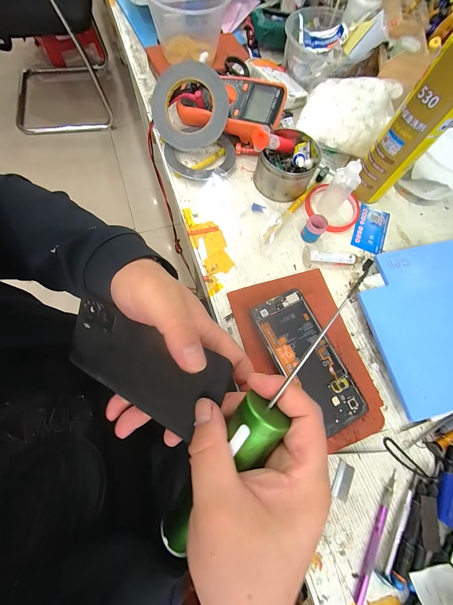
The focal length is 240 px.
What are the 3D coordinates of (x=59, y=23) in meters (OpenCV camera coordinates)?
(-0.741, -1.240, 1.051)

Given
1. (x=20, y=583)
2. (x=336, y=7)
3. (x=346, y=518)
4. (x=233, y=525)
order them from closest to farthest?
(x=233, y=525), (x=20, y=583), (x=346, y=518), (x=336, y=7)

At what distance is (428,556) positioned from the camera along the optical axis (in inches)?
10.21

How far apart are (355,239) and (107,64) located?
2.262 metres

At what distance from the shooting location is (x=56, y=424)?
234 mm

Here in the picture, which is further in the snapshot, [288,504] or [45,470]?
[45,470]

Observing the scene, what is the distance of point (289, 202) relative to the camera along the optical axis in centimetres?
40.2

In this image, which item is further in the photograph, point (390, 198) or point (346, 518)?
point (390, 198)

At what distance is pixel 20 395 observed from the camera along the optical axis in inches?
8.17

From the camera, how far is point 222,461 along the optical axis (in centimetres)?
14.2

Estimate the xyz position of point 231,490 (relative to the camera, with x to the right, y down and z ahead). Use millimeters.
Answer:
(3, 105, 132)

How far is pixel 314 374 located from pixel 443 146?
0.459 m

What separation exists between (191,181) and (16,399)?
1.207 feet

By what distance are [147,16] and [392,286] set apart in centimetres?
73.7

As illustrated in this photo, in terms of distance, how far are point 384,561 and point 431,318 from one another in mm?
296

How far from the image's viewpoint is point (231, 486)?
134 millimetres

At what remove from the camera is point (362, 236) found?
0.393 m

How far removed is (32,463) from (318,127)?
0.597 metres

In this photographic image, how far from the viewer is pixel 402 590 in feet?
0.786

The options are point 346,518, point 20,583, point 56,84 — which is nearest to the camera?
point 20,583

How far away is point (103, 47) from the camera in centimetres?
161.5

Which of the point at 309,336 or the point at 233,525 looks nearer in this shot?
the point at 233,525

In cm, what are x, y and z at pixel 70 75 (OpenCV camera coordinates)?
(-106.6, -154.6, 161.1)
